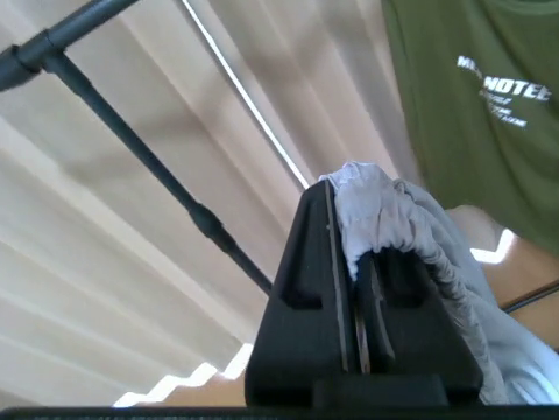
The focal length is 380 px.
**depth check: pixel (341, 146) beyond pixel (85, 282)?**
No

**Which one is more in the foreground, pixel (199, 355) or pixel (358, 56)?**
Pixel (358, 56)

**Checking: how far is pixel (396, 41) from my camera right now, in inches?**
Approximately 23.7 in

